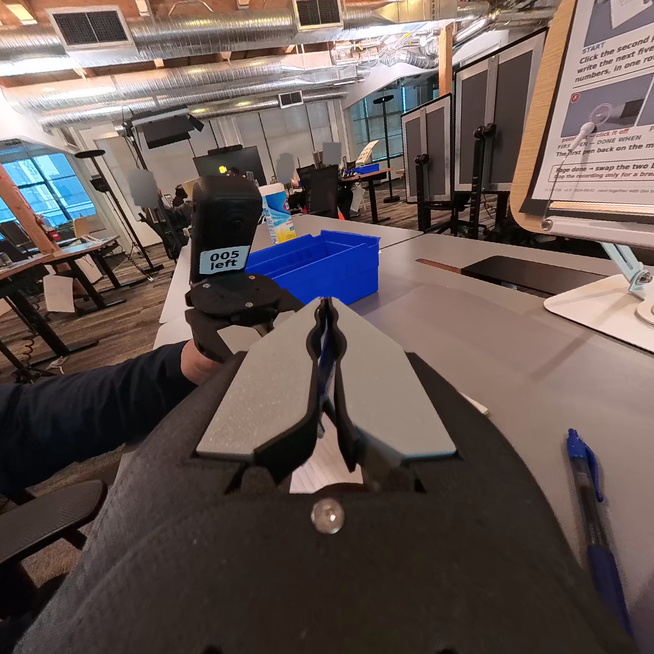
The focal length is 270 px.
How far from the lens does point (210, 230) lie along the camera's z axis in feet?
0.643

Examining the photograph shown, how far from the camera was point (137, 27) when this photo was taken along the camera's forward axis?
3.053 meters

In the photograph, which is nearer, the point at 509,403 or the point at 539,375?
the point at 509,403

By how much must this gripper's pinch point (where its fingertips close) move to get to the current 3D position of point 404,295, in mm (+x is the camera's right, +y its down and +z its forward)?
(140, -42, 345)

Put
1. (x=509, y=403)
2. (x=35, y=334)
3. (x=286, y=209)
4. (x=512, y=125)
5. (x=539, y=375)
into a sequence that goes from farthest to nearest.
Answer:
(x=35, y=334) > (x=286, y=209) > (x=512, y=125) > (x=539, y=375) > (x=509, y=403)

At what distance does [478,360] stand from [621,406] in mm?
117

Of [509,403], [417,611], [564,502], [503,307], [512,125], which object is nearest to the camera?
[417,611]

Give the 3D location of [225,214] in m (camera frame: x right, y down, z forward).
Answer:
(-0.070, -0.078, 0.190)

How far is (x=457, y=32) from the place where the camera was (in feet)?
15.713

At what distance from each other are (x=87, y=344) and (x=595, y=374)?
3441 mm

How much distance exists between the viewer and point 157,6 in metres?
3.493

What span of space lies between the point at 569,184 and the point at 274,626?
0.417 metres

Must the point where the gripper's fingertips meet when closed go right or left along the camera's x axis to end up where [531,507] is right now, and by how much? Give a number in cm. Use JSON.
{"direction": "right", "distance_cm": 4.1}

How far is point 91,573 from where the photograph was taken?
0.150 ft

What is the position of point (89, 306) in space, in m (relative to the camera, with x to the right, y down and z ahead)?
(-3.313, -0.292, 3.821)

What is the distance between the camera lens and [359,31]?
3974mm

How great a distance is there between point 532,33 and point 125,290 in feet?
16.565

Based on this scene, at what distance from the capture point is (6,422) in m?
0.301

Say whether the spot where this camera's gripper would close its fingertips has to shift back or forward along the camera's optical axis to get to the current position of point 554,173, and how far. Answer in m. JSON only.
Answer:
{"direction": "forward", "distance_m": 0.153}

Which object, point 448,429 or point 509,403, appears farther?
point 509,403

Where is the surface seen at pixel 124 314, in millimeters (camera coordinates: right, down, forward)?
(-2384, -142, 3225)

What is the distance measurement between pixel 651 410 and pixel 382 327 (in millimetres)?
276

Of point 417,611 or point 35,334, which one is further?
point 35,334

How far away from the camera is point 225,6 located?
371.4 centimetres

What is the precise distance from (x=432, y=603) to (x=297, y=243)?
0.633 meters

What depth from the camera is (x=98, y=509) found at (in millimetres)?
399

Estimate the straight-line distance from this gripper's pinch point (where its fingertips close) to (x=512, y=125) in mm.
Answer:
854
